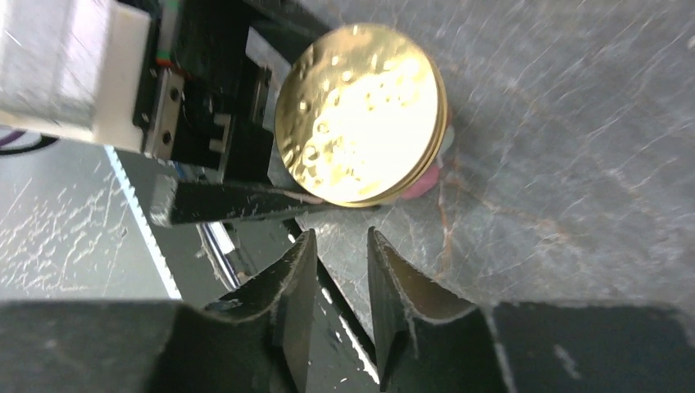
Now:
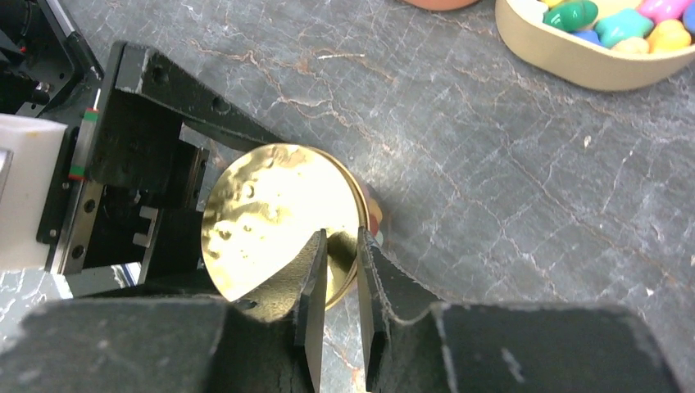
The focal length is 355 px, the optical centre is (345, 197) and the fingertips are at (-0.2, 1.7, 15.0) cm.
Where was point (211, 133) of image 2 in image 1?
[277, 33]
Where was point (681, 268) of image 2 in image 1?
out of view
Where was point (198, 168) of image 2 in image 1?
[262, 86]
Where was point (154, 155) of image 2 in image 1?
[226, 54]
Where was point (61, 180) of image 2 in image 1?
[149, 67]
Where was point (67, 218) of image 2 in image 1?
[155, 106]
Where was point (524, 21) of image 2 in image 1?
out of view
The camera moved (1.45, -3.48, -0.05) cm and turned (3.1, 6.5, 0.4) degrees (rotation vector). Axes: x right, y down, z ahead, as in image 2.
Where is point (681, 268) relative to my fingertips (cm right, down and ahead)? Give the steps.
Match in image 1: out of view, so can't triangulate
Depth: about 16.8 cm
Right of the camera = (x - centre x) * depth / focal length = (681 - 345) * 16.8 / 355 = 15.9 cm
Down from the camera = (y - centre y) * depth / focal length = (268 - 197) * 16.8 / 355 = 3.4 cm
Offset = (right, down, depth) - fingertips = (15.9, 3.4, 16.8) - (-0.2, 1.7, 15.0) = (16.1, 1.7, 1.8) cm
Would the fingertips close on that exact spot? no
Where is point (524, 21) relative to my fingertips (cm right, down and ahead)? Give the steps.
Match in image 1: out of view, so can't triangulate
Depth: about 16.4 cm
Right of the camera = (x - centre x) * depth / focal length = (524 - 345) * 16.4 / 355 = 8.3 cm
Down from the camera = (y - centre y) * depth / focal length = (21 - 197) * 16.4 / 355 = -8.1 cm
Offset = (right, down, depth) - fingertips = (8.3, -8.1, 16.4) - (-0.2, 1.7, 15.0) = (8.5, -9.8, 1.4) cm
Would the fingertips close on that exact spot? no
